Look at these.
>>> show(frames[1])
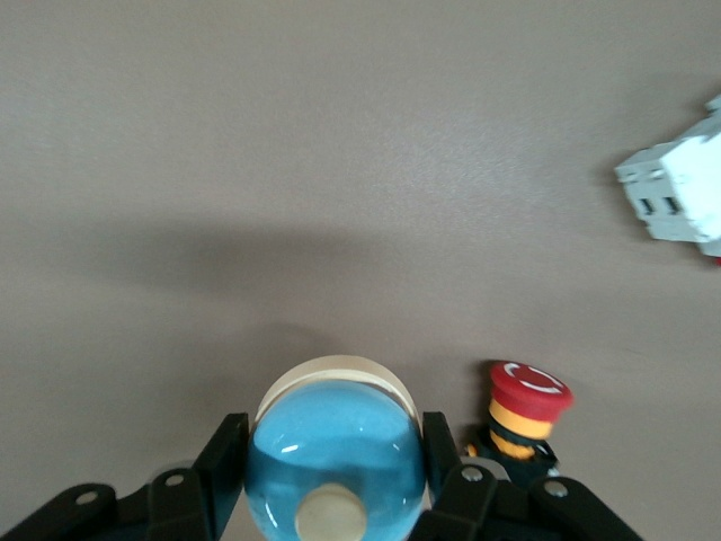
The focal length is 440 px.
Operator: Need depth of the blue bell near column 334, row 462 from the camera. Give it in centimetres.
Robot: 12.0 cm.
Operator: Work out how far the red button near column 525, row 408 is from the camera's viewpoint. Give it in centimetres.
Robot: 19.3 cm.
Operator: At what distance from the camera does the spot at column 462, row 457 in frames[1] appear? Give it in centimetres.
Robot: 22.5 cm.
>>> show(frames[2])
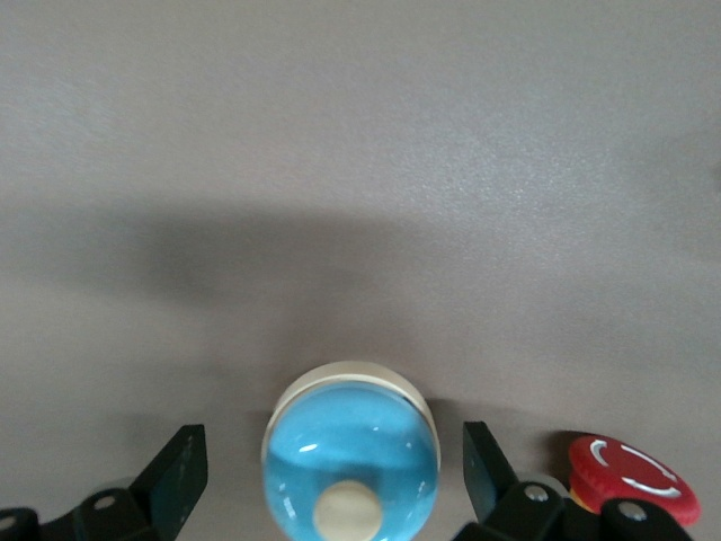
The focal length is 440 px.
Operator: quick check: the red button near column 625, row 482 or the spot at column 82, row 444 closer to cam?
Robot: The red button near column 625, row 482.
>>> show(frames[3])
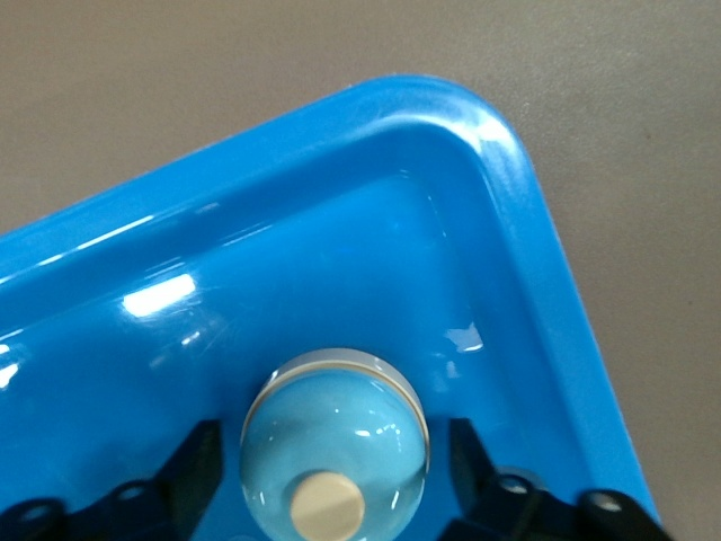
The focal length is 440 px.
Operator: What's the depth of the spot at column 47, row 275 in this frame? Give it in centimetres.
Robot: 12.0 cm.
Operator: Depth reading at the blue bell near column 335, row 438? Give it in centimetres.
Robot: 12.2 cm.
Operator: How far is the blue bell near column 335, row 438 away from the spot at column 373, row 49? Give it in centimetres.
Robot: 12.4 cm.
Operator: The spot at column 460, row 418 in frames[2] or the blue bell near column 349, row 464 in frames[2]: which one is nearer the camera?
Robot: The blue bell near column 349, row 464 in frames[2].
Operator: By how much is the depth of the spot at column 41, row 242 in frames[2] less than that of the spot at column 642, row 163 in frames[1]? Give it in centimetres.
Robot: 3.5 cm.
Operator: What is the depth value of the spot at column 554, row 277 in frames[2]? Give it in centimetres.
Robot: 15.2 cm.
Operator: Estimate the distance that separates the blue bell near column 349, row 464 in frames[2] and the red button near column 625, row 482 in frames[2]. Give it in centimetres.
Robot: 8.6 cm.
